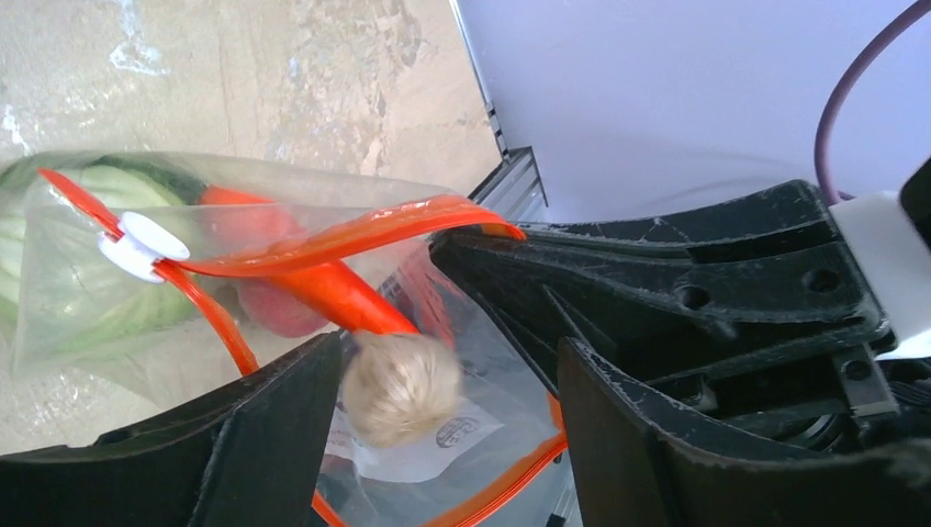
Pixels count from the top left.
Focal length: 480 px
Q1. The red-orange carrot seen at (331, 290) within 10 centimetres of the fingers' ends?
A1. yes

